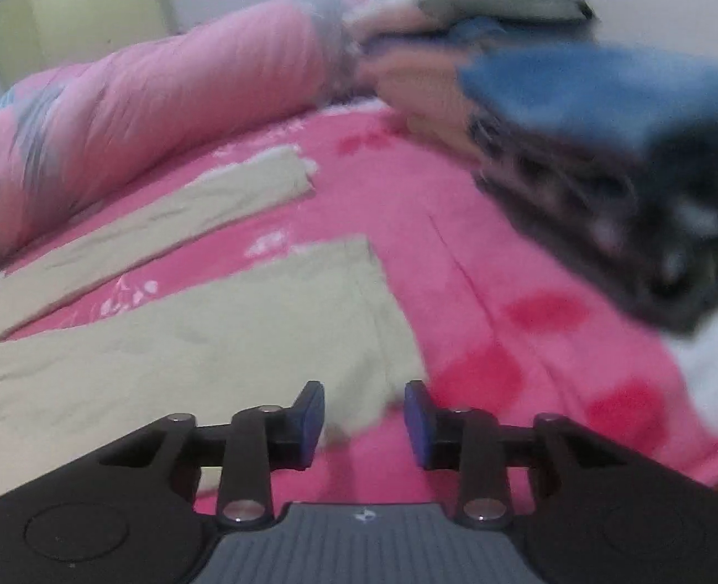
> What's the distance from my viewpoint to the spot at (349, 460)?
around 17.2 cm
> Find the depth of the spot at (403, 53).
around 44.2 cm
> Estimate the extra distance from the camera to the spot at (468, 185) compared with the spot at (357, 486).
around 22.7 cm
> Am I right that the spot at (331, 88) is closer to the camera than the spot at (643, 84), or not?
no
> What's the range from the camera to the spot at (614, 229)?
around 19.5 cm
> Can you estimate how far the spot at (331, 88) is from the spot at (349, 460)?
around 80.6 cm
